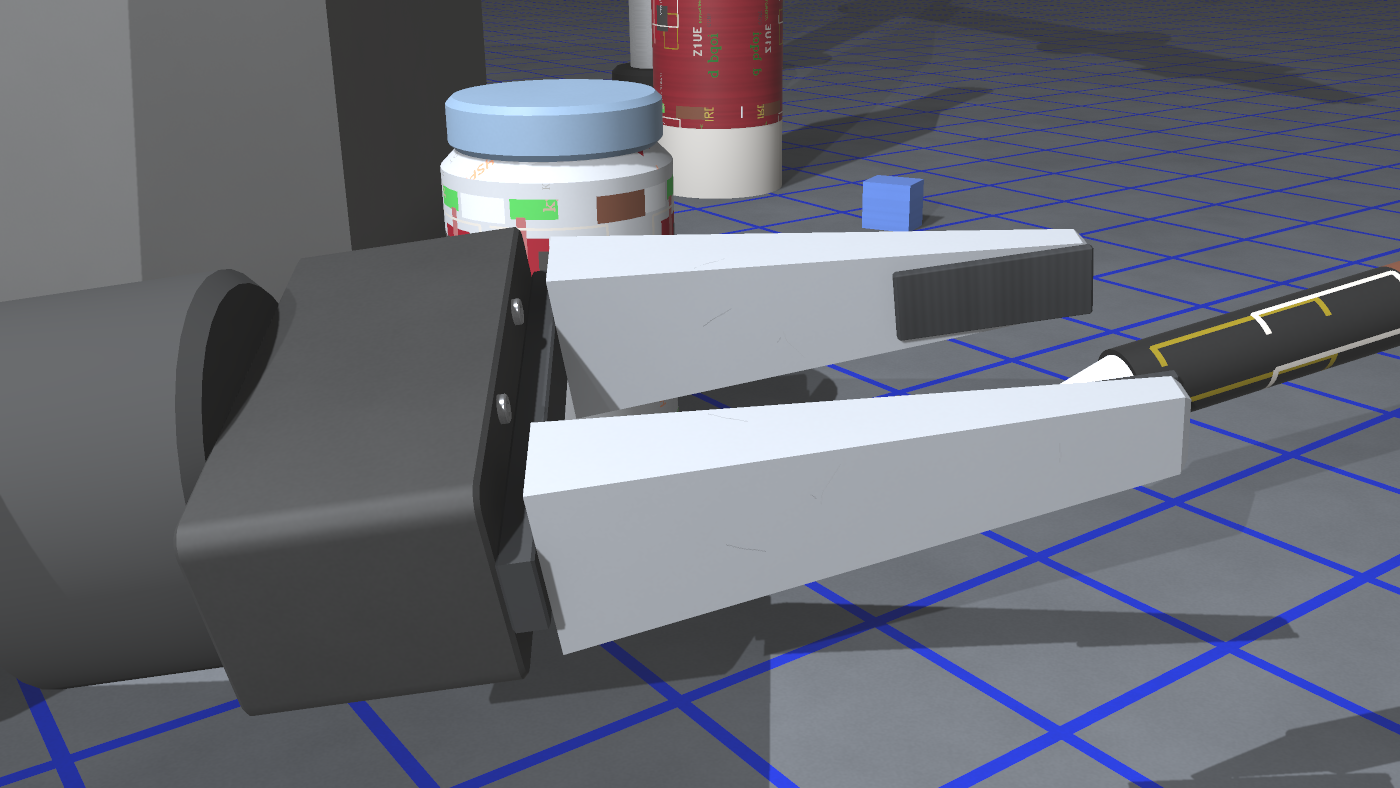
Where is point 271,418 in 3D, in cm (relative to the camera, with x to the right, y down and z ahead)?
(-7.1, 0.4, 22.4)

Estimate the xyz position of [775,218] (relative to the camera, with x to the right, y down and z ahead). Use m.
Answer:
(0.041, -0.095, 0.737)

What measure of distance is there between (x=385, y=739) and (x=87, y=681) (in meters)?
0.067

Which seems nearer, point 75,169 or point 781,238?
point 781,238

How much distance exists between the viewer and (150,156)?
0.528m

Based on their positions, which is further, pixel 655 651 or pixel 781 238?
pixel 655 651

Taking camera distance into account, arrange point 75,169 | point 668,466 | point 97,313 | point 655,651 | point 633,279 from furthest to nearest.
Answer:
point 75,169, point 655,651, point 633,279, point 97,313, point 668,466

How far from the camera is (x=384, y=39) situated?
58.6 centimetres

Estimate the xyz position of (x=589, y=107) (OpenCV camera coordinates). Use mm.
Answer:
(-30, -79, 373)

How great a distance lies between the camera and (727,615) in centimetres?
33.4

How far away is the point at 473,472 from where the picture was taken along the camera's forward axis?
0.202m

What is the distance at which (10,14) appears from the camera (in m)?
0.511

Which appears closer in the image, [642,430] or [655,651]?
[642,430]

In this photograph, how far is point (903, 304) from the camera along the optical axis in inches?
10.41

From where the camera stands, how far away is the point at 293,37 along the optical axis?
0.510 m

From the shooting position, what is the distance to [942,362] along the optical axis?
509 mm

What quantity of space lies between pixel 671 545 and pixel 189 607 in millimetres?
80

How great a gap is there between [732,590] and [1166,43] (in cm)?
146.4

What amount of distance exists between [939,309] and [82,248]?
40.5 cm

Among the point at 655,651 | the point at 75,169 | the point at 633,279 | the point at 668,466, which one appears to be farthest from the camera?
the point at 75,169

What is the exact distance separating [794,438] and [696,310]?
0.202 feet

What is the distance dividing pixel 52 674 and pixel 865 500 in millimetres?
141

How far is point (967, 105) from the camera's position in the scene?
1.110 meters
